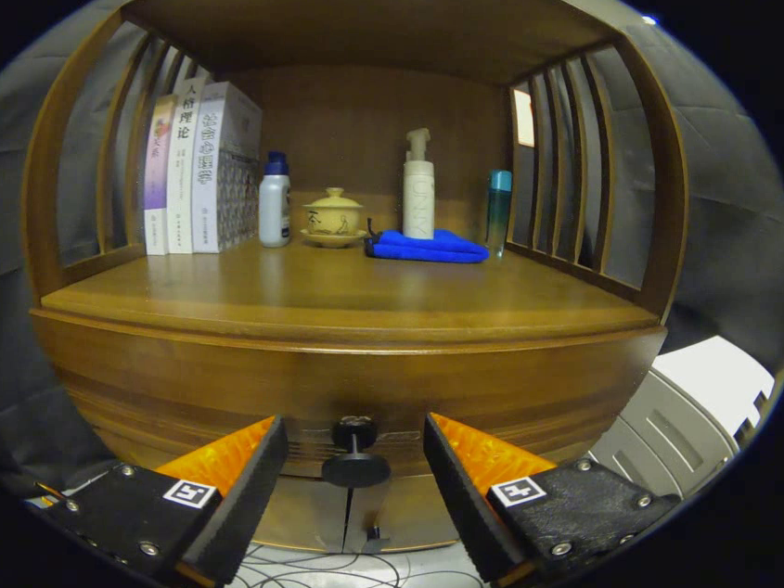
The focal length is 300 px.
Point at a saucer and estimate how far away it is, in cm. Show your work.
Location: (332, 241)
Opposite edges: (306, 238), (363, 239)
Size in pixels = sqrt((363 - 306)^2 + (239 - 238)^2) = 57 px
Actual size: about 7.1 cm
Depth = focal length * actual size / size in pixels = 300 * 7.1 / 57 = 37.4 cm
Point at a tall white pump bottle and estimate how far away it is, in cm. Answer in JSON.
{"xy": [417, 189], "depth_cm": 38.0}
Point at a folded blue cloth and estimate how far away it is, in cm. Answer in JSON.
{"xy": [426, 247], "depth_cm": 32.9}
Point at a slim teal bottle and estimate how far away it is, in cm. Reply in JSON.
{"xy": [498, 206], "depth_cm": 38.2}
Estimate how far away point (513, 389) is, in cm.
15.4
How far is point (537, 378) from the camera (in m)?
0.15
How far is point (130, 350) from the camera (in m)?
0.14
